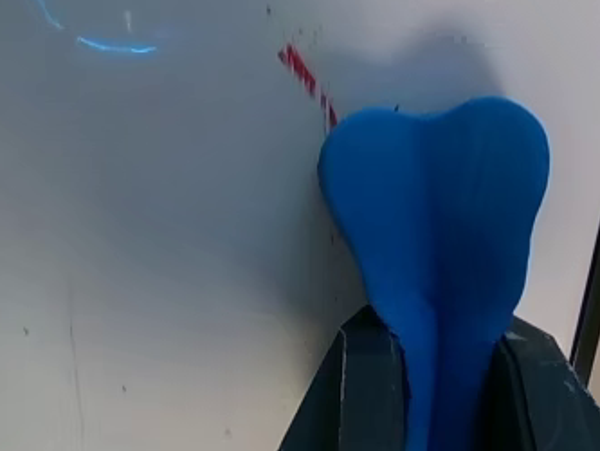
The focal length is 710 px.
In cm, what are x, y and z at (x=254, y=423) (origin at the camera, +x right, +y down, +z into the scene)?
(-0.9, 4.2, 14.8)

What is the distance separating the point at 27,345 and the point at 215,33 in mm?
63

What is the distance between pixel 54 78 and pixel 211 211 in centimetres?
3.3

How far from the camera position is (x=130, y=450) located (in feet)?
0.467

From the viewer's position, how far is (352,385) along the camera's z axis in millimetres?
94

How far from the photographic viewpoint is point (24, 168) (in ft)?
0.393

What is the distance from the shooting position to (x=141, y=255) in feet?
0.426

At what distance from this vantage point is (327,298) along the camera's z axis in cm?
14.3

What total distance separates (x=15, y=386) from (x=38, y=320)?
0.014 m

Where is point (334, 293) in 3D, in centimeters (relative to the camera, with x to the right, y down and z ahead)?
(0.7, 1.4, 14.3)

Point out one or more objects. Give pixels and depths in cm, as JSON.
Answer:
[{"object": "eraser", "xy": [436, 237], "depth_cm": 10.6}]

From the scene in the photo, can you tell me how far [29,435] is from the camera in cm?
13.5

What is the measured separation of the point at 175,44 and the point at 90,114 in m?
0.018

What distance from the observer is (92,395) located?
0.136m

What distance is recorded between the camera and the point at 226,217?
0.432ft
